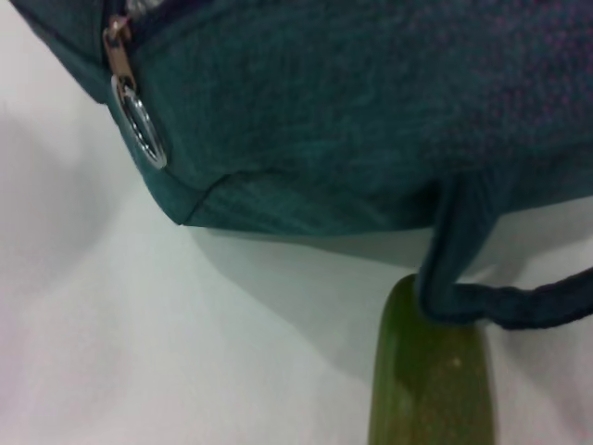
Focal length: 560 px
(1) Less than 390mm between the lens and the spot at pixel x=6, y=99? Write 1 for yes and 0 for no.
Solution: 1
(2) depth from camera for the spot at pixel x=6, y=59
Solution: 22.2cm
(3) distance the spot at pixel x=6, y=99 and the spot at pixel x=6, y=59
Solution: 2.0cm
